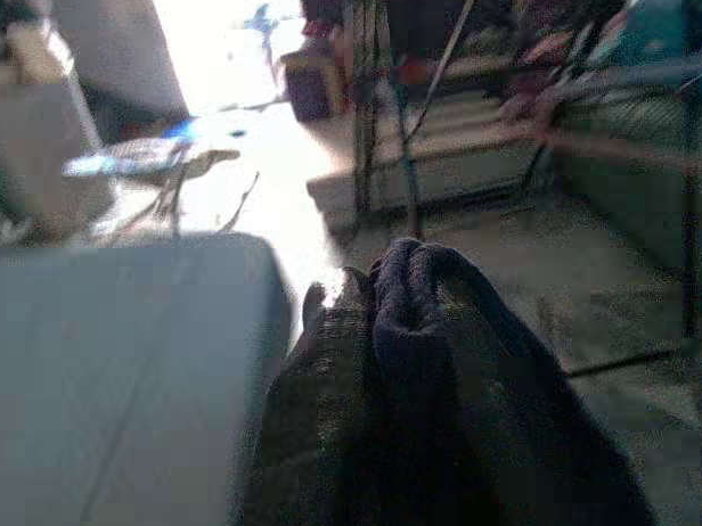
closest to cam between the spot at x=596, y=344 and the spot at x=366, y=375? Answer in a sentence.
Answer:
Comparing the spot at x=596, y=344 and the spot at x=366, y=375, the smaller distance from the camera belongs to the spot at x=366, y=375.
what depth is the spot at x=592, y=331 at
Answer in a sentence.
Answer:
Looking through the camera, the spot at x=592, y=331 is about 39.0 inches away.
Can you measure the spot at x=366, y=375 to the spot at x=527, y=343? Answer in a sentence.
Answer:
As the crow flies, the spot at x=366, y=375 to the spot at x=527, y=343 is 1.3 inches.
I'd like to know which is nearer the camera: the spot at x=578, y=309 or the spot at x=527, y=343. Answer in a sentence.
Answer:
Weighing the spot at x=578, y=309 against the spot at x=527, y=343 for camera distance, the nearer is the spot at x=527, y=343.
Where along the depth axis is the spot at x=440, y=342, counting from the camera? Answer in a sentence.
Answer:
From the lens, the spot at x=440, y=342 is about 2.4 inches away.
